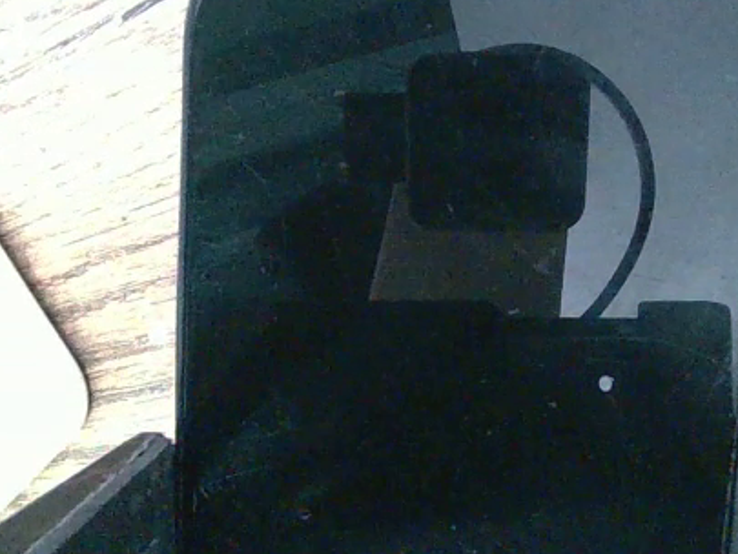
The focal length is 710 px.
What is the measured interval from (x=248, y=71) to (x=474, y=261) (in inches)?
1.39

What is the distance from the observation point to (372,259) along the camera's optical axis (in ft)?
0.284

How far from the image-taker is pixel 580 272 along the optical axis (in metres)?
0.084

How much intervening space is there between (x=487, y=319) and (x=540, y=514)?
0.084 ft

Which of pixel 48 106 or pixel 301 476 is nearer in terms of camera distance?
pixel 301 476

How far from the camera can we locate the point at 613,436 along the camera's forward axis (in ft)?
0.286

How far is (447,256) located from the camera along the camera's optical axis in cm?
8.6

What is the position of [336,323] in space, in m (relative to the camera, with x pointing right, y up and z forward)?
(-0.004, -0.006, 0.088)

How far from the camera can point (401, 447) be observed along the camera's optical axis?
90 mm

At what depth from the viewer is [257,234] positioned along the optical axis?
88 mm

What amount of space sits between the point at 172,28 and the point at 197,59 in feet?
0.286

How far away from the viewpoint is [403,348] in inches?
3.47

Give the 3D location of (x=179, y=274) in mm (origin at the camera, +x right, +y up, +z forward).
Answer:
(-23, 0, 90)

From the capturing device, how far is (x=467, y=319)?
0.087m

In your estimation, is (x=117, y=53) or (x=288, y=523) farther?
(x=117, y=53)

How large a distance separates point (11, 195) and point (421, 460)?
0.155 meters

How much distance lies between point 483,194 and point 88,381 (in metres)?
0.145

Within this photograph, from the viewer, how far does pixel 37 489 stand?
212 millimetres

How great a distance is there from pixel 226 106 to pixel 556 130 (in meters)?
0.040

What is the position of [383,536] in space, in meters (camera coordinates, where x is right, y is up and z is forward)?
(0.002, -0.033, 0.092)

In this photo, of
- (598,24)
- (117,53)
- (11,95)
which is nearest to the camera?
(598,24)

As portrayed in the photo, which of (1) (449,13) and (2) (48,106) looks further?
(2) (48,106)

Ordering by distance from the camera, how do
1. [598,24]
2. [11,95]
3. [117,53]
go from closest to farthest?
1. [598,24]
2. [117,53]
3. [11,95]
